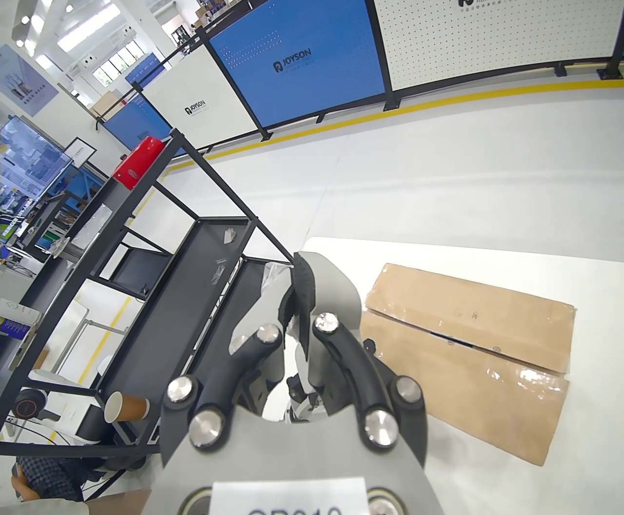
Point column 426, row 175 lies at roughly 1.56 m from the camera.
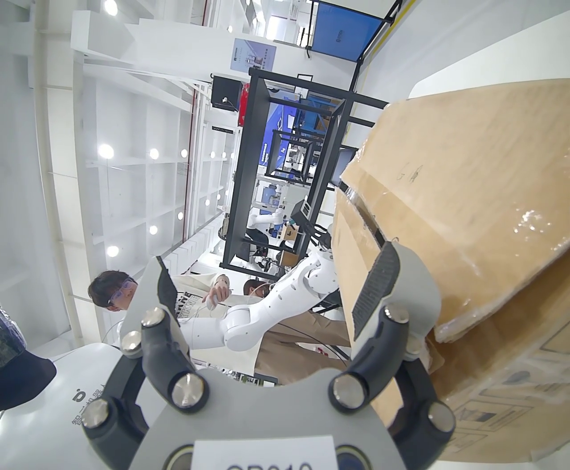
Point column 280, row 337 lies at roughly 0.97 m from the camera.
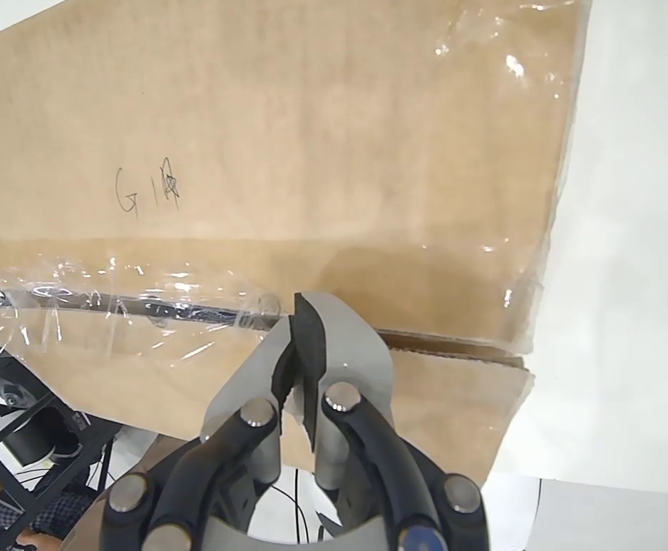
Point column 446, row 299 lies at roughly 0.11 m from the camera.
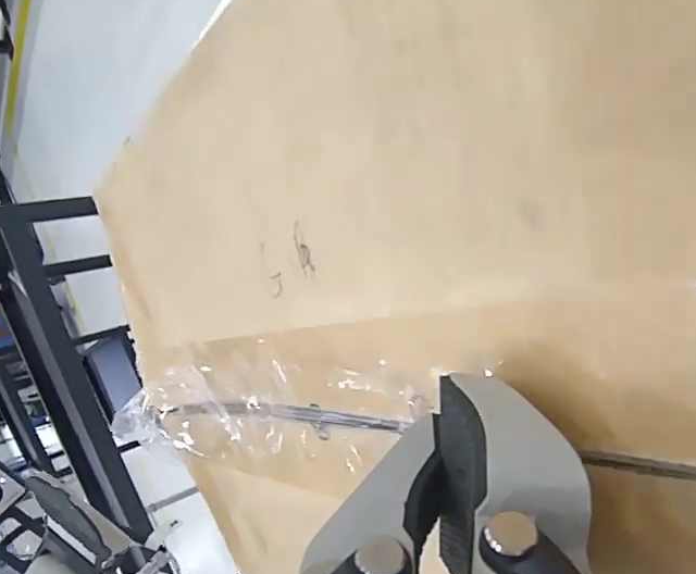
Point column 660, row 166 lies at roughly 0.07 m from the camera.
